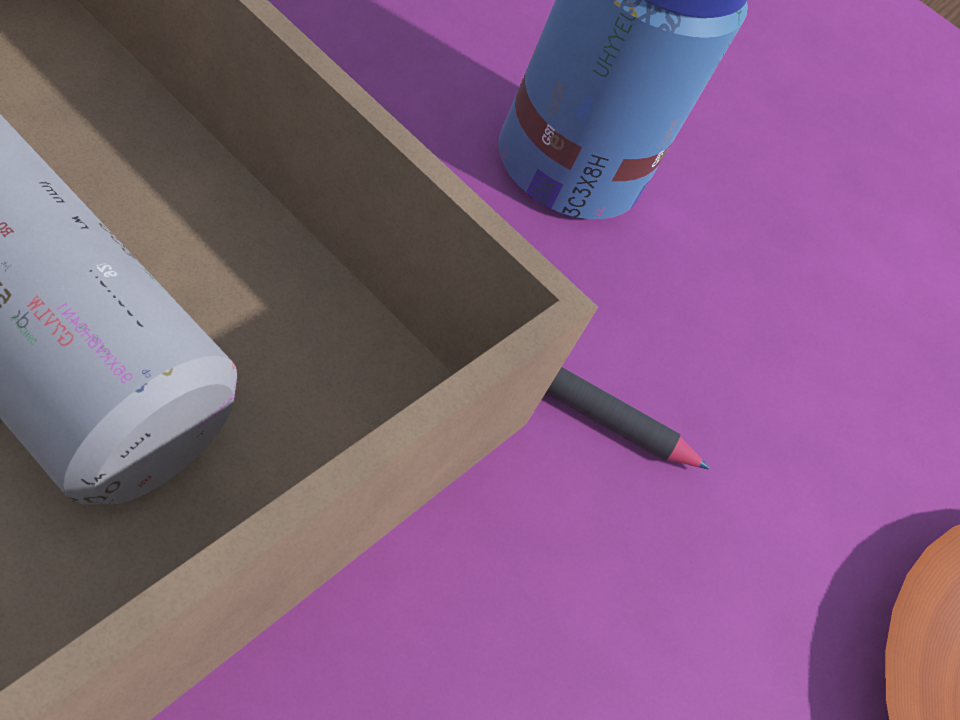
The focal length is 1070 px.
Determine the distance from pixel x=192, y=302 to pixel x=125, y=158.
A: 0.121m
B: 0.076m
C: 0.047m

B

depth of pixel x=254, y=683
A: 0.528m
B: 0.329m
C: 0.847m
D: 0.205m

B

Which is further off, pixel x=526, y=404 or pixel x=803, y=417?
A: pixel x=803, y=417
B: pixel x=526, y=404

A

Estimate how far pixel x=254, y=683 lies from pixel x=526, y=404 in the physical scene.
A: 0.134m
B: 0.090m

A

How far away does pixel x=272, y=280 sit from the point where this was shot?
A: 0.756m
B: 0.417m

B

